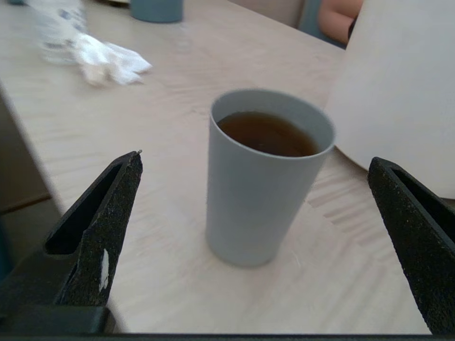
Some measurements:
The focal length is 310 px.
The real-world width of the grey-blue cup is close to 68 mm.
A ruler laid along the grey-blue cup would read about 134 mm.
